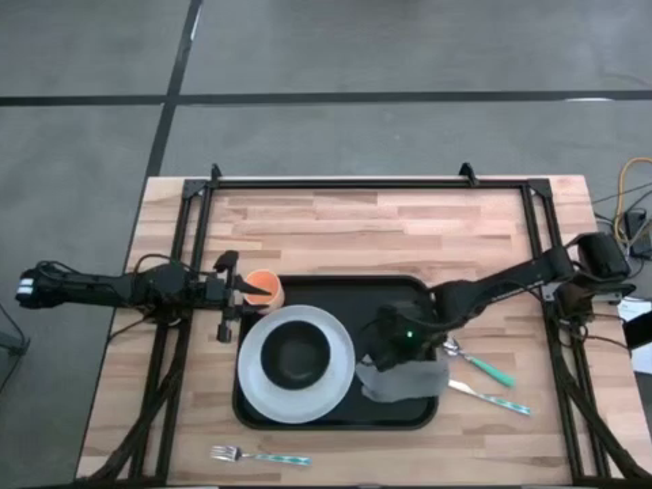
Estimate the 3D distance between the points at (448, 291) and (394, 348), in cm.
18.3
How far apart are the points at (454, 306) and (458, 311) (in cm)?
1.2
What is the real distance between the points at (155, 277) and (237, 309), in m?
0.165
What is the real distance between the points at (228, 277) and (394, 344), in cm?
36.9
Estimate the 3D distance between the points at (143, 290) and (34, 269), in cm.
25.4
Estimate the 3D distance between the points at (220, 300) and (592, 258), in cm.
65.3
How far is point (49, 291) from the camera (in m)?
0.842
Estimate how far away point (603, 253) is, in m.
0.676
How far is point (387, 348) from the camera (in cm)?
84.1
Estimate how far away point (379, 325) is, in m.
0.791
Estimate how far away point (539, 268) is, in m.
0.679
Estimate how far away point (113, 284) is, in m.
0.857
